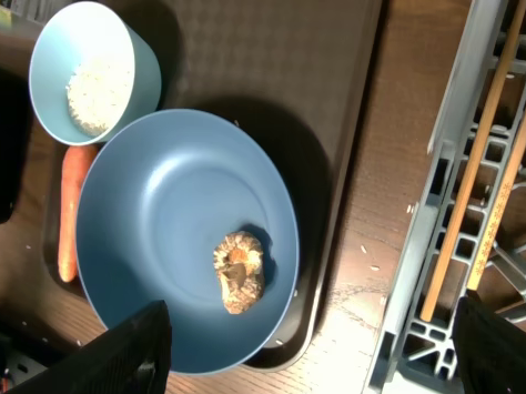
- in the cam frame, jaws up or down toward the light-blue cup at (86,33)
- up
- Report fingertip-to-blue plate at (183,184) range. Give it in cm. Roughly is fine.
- 26 cm
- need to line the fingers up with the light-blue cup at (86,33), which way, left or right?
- left
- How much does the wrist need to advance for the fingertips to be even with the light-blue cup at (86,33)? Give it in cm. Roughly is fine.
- 28 cm
